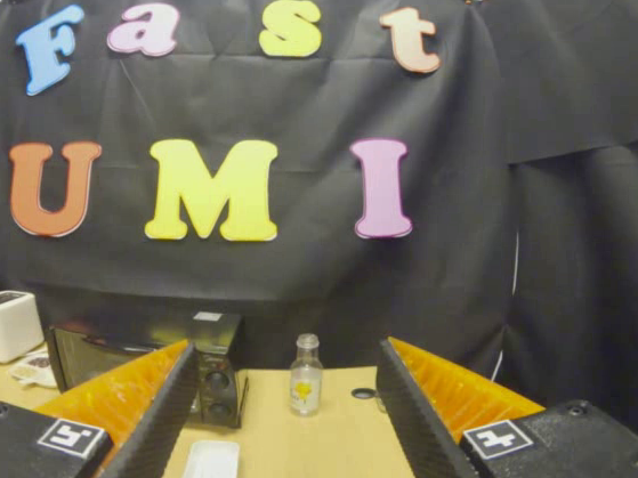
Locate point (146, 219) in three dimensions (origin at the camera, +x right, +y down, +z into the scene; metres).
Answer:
(-0.466, -0.052, 0.916)

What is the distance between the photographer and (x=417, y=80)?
1.002 m

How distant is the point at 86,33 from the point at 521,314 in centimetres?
165.9

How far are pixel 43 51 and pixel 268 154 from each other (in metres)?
0.841

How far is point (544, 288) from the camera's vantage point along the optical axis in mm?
861

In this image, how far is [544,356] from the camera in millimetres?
822

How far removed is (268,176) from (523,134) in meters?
0.766

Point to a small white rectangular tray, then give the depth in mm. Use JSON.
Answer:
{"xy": [210, 474], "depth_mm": 423}

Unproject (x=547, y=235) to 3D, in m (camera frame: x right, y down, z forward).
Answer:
(0.626, 0.006, 0.863)

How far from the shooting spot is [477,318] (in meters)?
1.015

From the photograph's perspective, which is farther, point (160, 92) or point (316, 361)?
point (160, 92)

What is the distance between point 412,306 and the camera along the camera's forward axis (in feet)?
3.296

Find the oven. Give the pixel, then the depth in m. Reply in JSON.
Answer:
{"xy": [218, 380], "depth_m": 0.534}

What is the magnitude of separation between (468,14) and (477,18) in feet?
0.127

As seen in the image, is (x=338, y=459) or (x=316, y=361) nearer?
(x=338, y=459)

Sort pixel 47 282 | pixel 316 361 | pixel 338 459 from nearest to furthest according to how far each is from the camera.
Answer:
1. pixel 338 459
2. pixel 316 361
3. pixel 47 282

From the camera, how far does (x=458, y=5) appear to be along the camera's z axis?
3.323 feet

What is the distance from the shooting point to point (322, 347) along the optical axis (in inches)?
38.64

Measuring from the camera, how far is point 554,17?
2.303 feet
